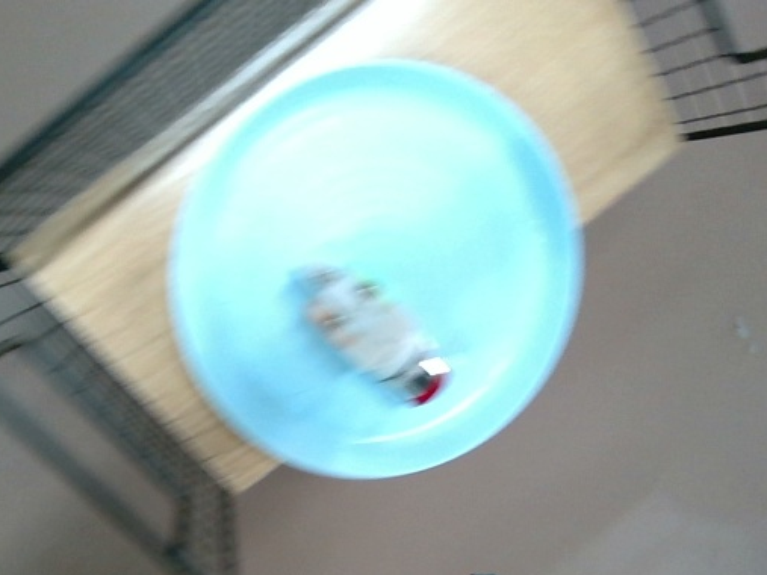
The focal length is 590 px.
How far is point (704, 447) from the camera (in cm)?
54.7
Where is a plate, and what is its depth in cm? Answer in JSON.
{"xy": [394, 173], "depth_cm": 26.8}
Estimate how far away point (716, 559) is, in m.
0.588
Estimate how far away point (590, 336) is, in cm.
49.3
